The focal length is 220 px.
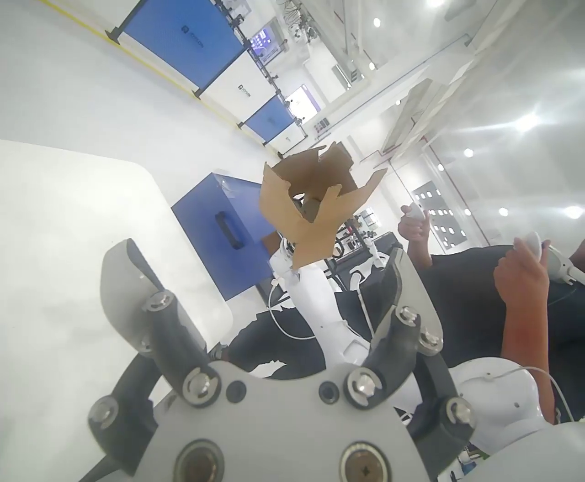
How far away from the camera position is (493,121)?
4.051 metres

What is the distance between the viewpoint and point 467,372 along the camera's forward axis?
323 millimetres

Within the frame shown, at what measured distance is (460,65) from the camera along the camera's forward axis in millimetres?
3676

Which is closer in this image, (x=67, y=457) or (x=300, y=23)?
(x=67, y=457)

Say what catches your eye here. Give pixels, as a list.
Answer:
- carton (304,201)

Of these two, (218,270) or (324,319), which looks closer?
(324,319)

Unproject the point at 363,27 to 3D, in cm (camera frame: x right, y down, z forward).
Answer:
(186.2, -500.7, 478.1)

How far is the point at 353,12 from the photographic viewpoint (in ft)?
14.296

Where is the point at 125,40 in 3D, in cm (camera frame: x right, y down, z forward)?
(-188.2, -239.0, 236.8)

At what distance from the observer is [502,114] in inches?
148.66

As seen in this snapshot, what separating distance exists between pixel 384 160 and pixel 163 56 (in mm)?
6252

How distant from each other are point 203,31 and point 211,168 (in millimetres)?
1862

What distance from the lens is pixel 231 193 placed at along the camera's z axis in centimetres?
79.1

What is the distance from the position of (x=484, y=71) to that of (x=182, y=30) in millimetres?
5272

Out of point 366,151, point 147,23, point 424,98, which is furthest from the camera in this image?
point 366,151

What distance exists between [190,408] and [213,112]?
488.1 centimetres

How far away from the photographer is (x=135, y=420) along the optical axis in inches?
2.55

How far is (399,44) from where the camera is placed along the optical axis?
14.957 ft
